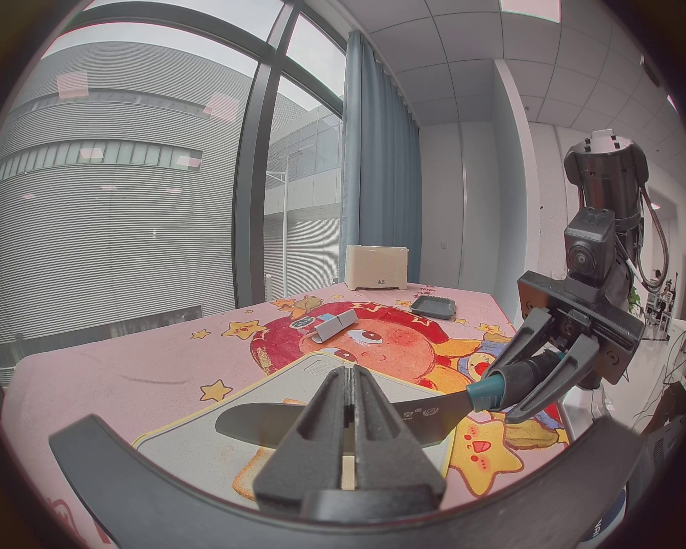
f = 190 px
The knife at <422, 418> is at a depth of 8 cm.
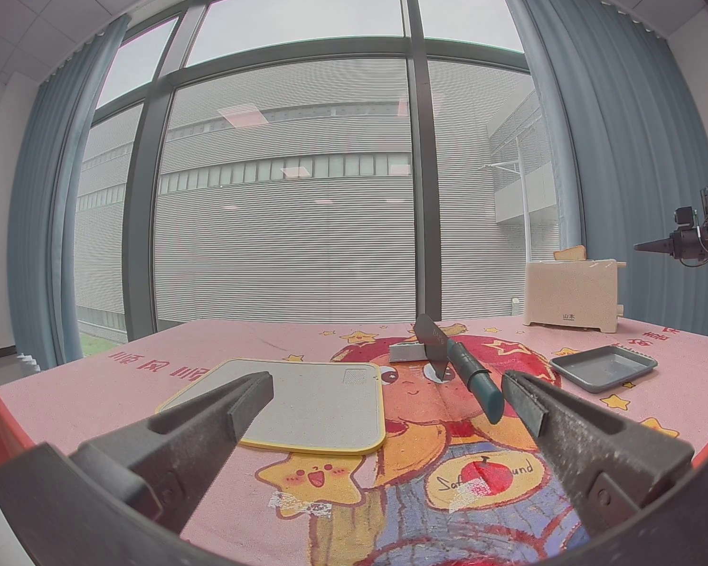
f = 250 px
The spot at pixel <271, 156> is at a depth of 108 cm.
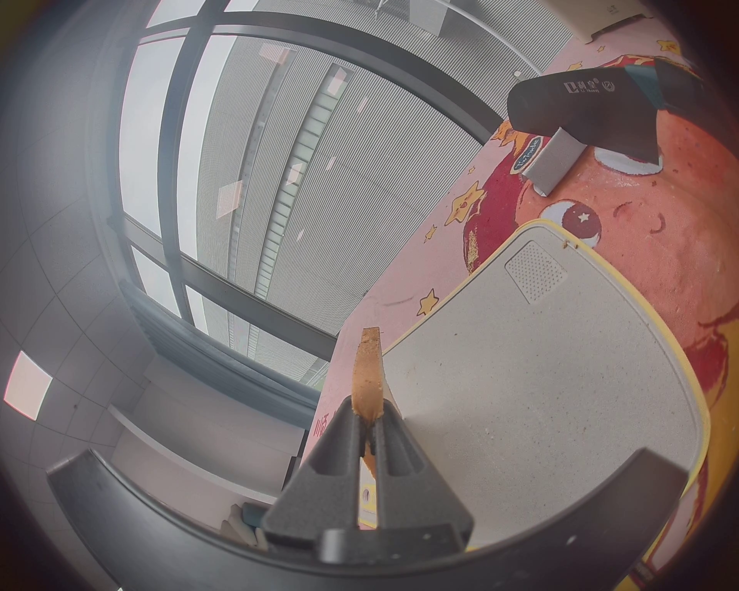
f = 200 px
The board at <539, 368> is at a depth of 8 cm.
